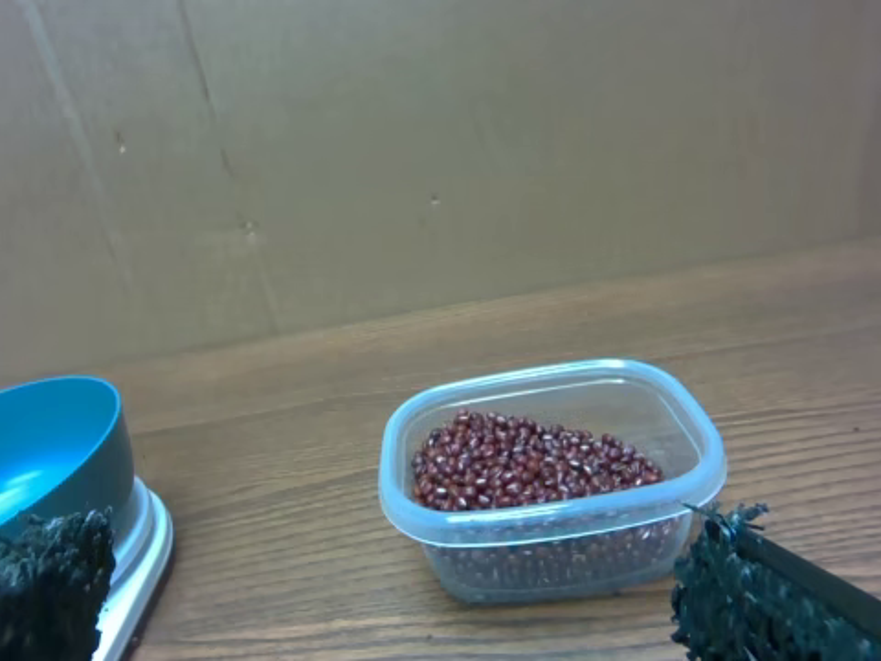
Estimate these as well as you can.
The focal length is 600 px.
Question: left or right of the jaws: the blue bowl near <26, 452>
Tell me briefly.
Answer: With respect to the fingers, the blue bowl near <26, 452> is located on the left.

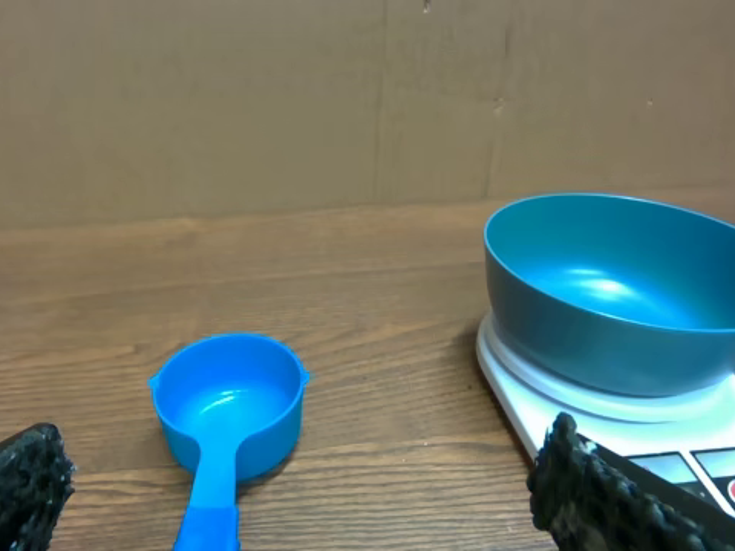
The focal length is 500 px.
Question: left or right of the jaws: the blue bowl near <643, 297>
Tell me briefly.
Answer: With respect to the fingers, the blue bowl near <643, 297> is located on the right.

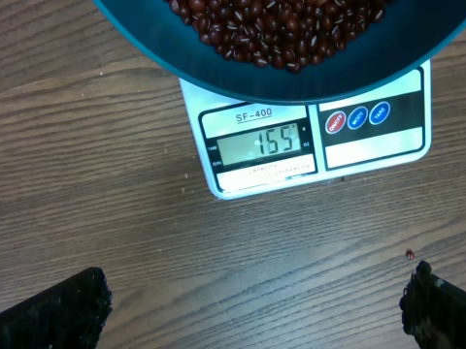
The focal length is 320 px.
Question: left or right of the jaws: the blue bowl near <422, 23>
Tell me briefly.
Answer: With respect to the fingers, the blue bowl near <422, 23> is located on the right.

